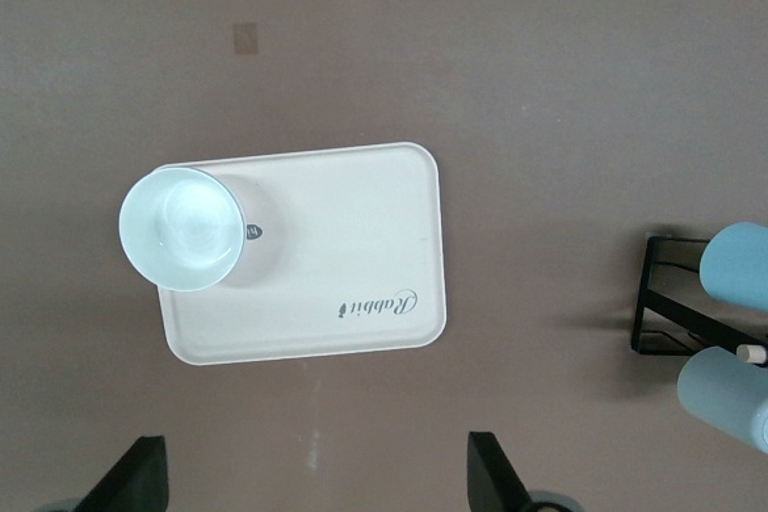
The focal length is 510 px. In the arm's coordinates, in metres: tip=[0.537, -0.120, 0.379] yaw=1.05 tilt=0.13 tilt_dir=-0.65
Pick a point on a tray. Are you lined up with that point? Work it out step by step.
Tray: pixel (360, 234)
Going straight down, the gripper lands at: (348, 232)
Error right in the image ≈ 0.013 m
Error up in the image ≈ -0.002 m
Image right, in the arm's axes = (cos(yaw), sin(yaw)) = (cos(1.05), sin(1.05)) = (0.498, 0.867)
Image up, in the arm's axes = (-sin(yaw), cos(yaw)) = (-0.867, 0.498)
Move = error right × image right + error up × image up = 0.013 × (0.498, 0.867) + (-0.002) × (-0.867, 0.498) = (0.008, 0.010) m
New position = tip + move = (0.537, -0.120) + (0.008, 0.010) = (0.545, -0.110) m
Distance to move = √(0.008² + 0.010²) = 0.013 m
Lined up (within 0.02 m)? 0.013 < 0.02, so yes
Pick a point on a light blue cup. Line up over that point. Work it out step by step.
Light blue cup: pixel (735, 264)
Going straight down, the gripper lands at: (348, 232)
Error right in the image ≈ 0.335 m
Error up in the image ≈ -0.014 m
Image right, in the arm's axes = (cos(yaw), sin(yaw)) = (cos(1.05), sin(1.05)) = (0.498, 0.867)
Image up, in the arm's axes = (-sin(yaw), cos(yaw)) = (-0.867, 0.498)
Move = error right × image right + error up × image up = 0.335 × (0.498, 0.867) + (-0.014) × (-0.867, 0.498) = (0.179, 0.283) m
New position = tip + move = (0.537, -0.120) + (0.179, 0.283) = (0.716, 0.163) m
Distance to move = √(0.179² + 0.283²) = 0.335 m
Already lined up (within 0.02 m)? 0.335 ≥ 0.02, so no
